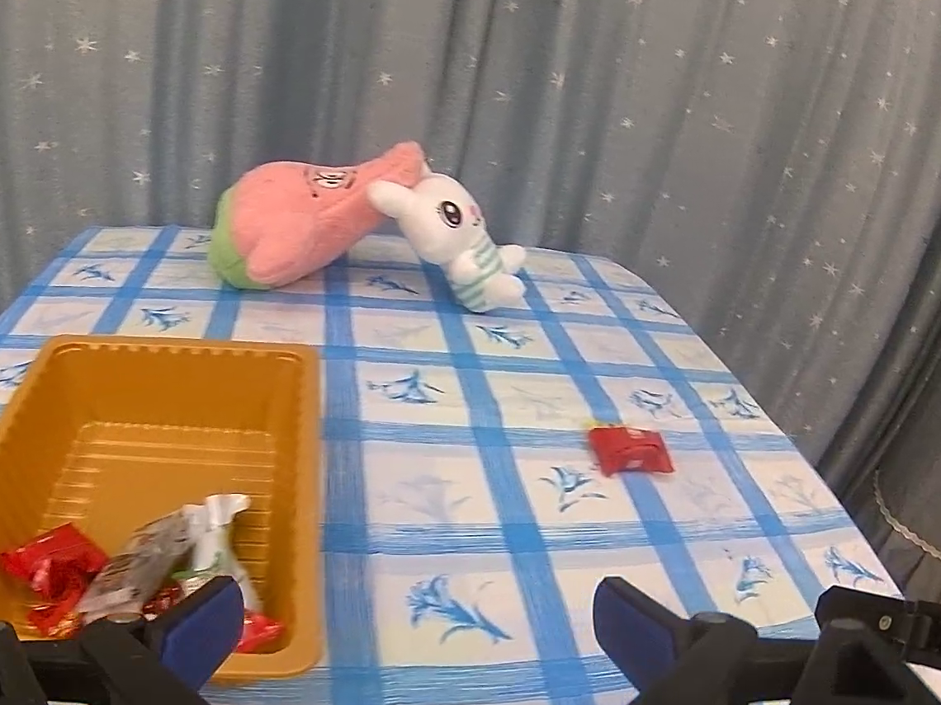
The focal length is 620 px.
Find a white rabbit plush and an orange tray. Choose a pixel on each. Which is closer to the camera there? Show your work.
White rabbit plush: at (437, 213), depth ≈ 58.0 cm
Orange tray: at (112, 432), depth ≈ 42.8 cm
Depths: 42.8 < 58.0
Answer: orange tray
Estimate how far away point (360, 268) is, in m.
0.72
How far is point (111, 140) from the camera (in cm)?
70.3
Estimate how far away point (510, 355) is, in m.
0.60
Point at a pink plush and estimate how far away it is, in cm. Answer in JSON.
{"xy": [286, 220], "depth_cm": 56.9}
